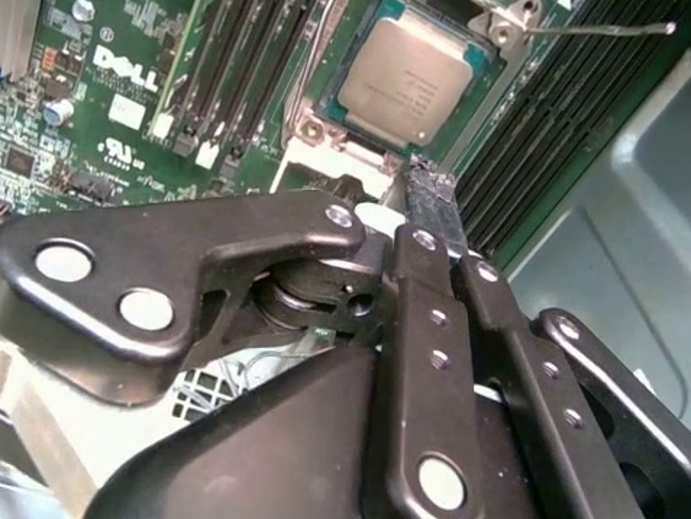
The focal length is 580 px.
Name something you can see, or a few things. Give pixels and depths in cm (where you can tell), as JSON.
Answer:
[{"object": "chip", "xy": [407, 76], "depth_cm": 21.7}, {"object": "thin silver lever", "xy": [607, 29]}]

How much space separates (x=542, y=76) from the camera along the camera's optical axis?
219mm

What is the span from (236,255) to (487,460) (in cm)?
4.8

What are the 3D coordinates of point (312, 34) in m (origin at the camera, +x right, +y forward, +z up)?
(-0.013, 0.217, 0.086)

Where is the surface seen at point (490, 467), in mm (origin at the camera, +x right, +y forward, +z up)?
(20, 79, -29)

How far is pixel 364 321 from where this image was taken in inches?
4.43

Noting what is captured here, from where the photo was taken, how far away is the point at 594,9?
8.10 inches

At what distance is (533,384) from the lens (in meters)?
0.089

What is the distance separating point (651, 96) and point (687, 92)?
0.048 ft

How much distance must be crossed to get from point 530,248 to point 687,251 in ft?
0.291

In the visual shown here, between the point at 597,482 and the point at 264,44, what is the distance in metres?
0.193

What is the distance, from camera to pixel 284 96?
233 mm

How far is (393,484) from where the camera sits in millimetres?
61

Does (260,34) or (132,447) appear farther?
(260,34)

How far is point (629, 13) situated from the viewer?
0.206m

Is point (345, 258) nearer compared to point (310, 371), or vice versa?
point (310, 371)

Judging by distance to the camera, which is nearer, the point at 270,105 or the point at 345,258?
the point at 345,258

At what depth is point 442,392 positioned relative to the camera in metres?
0.077
